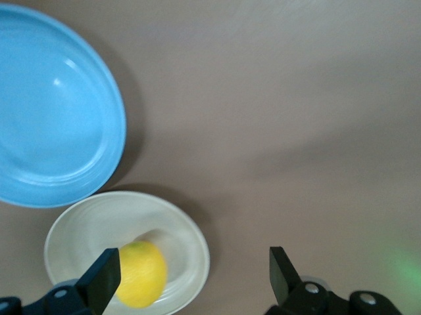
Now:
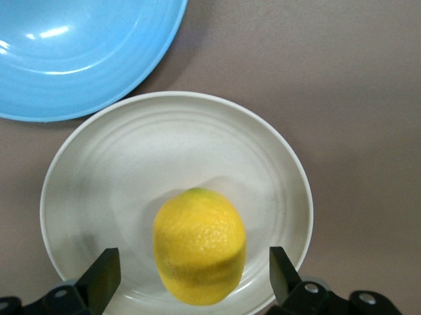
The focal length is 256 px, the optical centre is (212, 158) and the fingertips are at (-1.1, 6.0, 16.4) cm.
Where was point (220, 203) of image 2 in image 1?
[146, 254]
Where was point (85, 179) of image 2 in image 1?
[72, 231]
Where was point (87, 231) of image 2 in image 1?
[74, 261]
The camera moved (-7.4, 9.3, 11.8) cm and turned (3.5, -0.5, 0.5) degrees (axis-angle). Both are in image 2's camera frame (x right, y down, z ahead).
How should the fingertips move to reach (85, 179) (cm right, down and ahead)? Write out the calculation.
Match in image 1: (72, 231)
Lens distortion: small
Corrected for the turn = (72, 231) rotated by (-3.5, 0.5, -0.5) degrees = (73, 249)
Shift in y = 249 − 179 = 70 px
Pixels from centre = 249 − 158 = 91 px
Depth = (focal length × move down − pixels from centre × move ahead) / shift = (256 × 9.3 − 91 × 11.8) / 70 = (2380.8 − 1073.8) / 70 = 1307 / 70 = 18.7 cm
Right of the camera = (x − centre x) × depth / focal length = (85 − 212) × 18.7 / 256 = -9.3 cm
Down from the camera = (y − centre y) × depth / focal length = (179 − 158) × 18.7 / 256 = 1.5 cm
Offset = (right, down, depth) − fingertips = (-9.3, 1.5, 18.7) − (-1.1, 6.0, 16.4) = (-8.2, -4.5, 2.3) cm
Would the fingertips close on that exact spot? no
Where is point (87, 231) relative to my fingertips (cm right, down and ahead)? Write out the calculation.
Match in image 1: (74, 261)
Lens distortion: small
Corrected for the turn = (74, 261) rotated by (-3.5, 0.5, -0.5) degrees = (74, 280)
Shift in y = 280 − 231 = 49 px
Pixels from centre = 280 − 158 = 122 px
Depth = (focal length × move down − pixels from centre × move ahead) / shift = (256 × 9.3 − 122 × 11.8) / 49 = (2380.8 − 1439.6) / 49 = 941.2 / 49 = 19.2 cm
Right of the camera ≈ -9.5 cm
Down from the camera ≈ 5.6 cm
Offset = (right, down, depth) − fingertips = (-9.5, 5.6, 19.2) − (-1.1, 6.0, 16.4) = (-8.4, -0.4, 2.8) cm
Would the fingertips close on that exact spot? no
